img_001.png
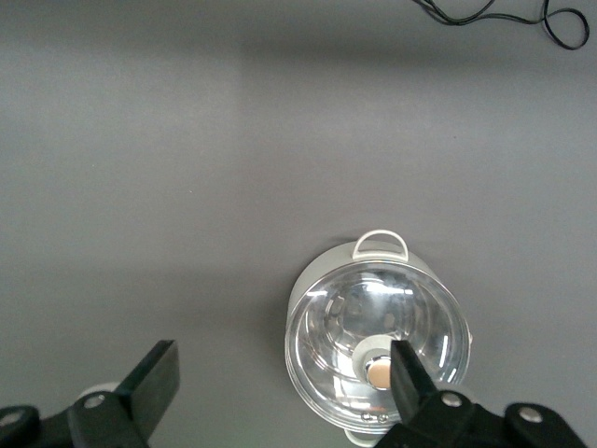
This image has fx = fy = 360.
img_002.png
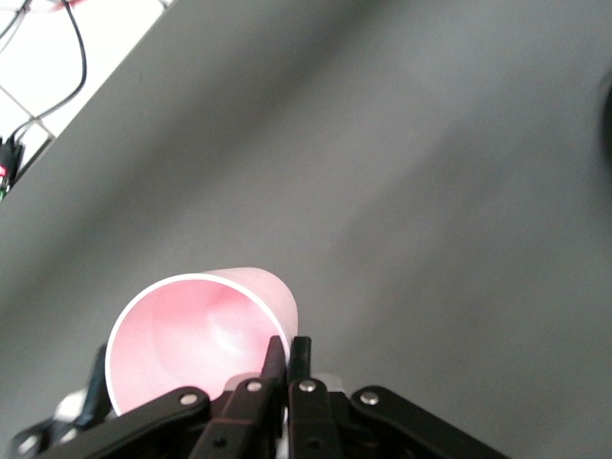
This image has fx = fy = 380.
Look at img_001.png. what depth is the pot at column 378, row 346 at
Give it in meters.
0.422 meters
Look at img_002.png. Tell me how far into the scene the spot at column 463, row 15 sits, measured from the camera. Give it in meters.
0.471 meters
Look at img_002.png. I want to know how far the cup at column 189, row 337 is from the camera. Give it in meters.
0.203 meters
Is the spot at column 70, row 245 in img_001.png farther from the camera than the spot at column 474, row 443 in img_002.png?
yep
